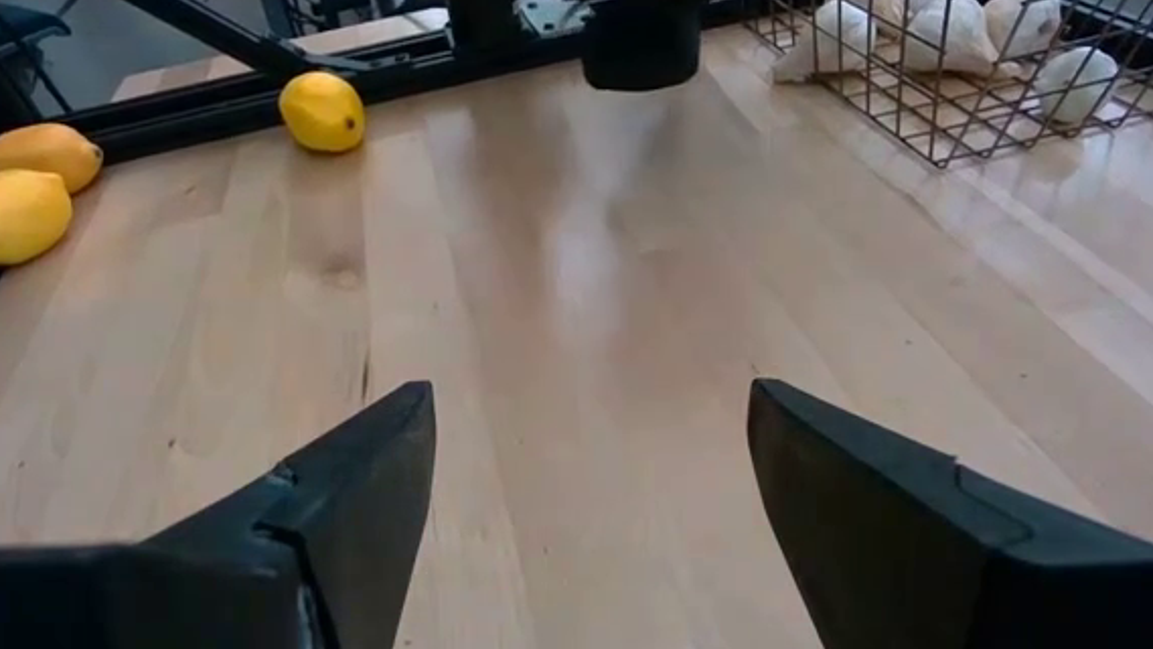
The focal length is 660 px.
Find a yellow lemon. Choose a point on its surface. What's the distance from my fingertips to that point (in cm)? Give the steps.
Where the fingertips would meet: at (588, 418), depth ≈ 10.9 cm
Yellow lemon: at (9, 213), depth ≈ 39.2 cm
Ahead = object depth - fingertip depth = 39.2 - 10.9 = 28.3 cm
Right of the fingertips ≈ -32.0 cm
Down from the fingertips ≈ -7.3 cm
Total distance = sqrt(ahead^2 + right^2 + down^2) = sqrt(28.3^2 + (-32.0)^2 + (-7.3)^2) = 43.3 cm
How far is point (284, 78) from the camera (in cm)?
48.8
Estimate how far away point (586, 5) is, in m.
0.533
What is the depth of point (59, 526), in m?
0.263
